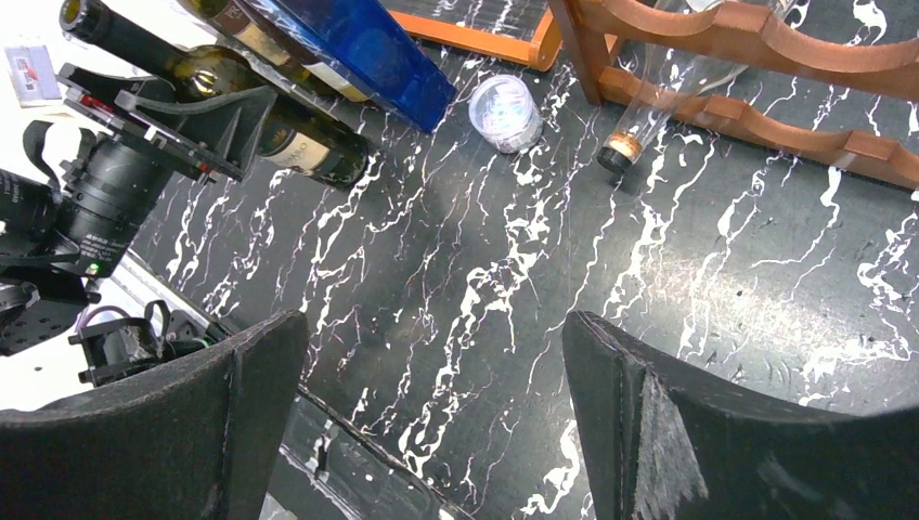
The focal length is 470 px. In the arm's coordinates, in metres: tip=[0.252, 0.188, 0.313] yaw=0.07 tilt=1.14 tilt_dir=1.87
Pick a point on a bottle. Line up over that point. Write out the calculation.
Bottle: pixel (308, 143)
Spot straight below the gripper: (600, 348)
Gap right in the picture ≈ -0.256 m
Gap up in the picture ≈ 0.207 m
Picture right, in the arm's axes = (cos(yaw), sin(yaw)) = (cos(0.07), sin(0.07)) = (0.998, 0.070)
Picture up, in the arm's axes = (-sin(yaw), cos(yaw)) = (-0.070, 0.998)
Move = gap right × picture right + gap up × picture up = -0.256 × (0.998, 0.070) + 0.207 × (-0.070, 0.998) = (-0.270, 0.189) m
New position = tip + move = (0.252, 0.188) + (-0.270, 0.189) = (-0.018, 0.377) m
Distance to move = √((-0.270)² + 0.189²) = 0.330 m
Lined up already (within 0.02 m)? 0.330 ≥ 0.02, so no
